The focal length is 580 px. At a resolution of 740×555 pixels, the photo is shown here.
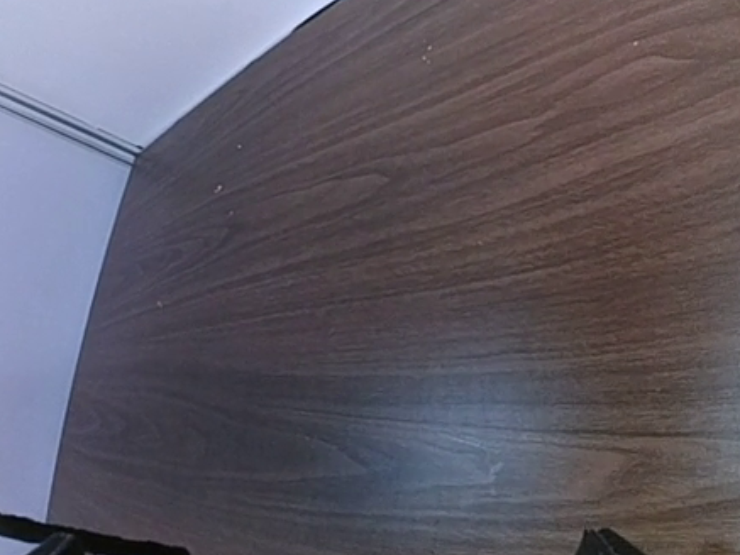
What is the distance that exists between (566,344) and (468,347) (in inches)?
2.20

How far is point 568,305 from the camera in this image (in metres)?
0.254

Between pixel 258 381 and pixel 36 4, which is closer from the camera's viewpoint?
pixel 258 381

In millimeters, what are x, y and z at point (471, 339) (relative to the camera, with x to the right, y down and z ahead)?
(51, 31, 287)

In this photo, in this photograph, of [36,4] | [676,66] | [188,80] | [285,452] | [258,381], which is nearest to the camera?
[676,66]

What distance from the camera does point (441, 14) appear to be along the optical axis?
398mm

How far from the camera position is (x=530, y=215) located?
0.285 m

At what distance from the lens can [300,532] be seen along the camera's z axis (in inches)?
12.75

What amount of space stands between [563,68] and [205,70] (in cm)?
54.9

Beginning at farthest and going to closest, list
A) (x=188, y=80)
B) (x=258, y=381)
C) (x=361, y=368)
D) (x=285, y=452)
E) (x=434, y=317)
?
(x=188, y=80)
(x=258, y=381)
(x=285, y=452)
(x=361, y=368)
(x=434, y=317)

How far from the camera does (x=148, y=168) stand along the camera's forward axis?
31.68 inches

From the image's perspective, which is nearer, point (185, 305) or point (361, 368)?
point (361, 368)

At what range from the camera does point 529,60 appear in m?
0.318

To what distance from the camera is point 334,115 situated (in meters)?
0.459

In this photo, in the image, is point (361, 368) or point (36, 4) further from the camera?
point (36, 4)

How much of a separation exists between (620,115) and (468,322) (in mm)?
131

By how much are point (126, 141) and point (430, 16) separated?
676 mm

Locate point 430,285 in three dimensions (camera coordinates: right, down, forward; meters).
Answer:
(0.034, 0.004, 0.320)

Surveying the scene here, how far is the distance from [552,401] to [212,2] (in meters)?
0.576

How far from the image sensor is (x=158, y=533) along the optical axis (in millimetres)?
440

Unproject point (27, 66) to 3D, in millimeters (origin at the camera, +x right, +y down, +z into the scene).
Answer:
(-512, -320, 718)

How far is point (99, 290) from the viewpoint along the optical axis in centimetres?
78.7

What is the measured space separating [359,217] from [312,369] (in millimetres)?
106
